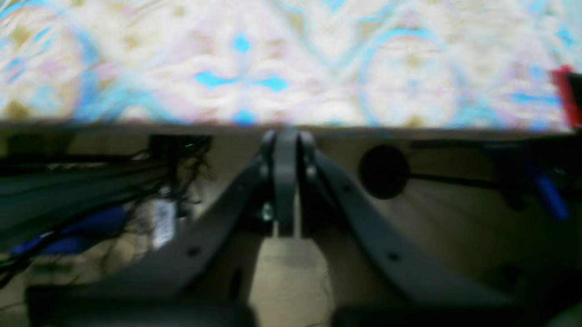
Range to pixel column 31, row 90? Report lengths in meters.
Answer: 0.134
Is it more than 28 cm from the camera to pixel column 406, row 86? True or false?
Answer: False
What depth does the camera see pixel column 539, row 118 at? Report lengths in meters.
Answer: 0.217
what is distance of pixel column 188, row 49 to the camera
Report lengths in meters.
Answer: 0.151
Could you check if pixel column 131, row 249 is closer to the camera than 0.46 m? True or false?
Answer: False
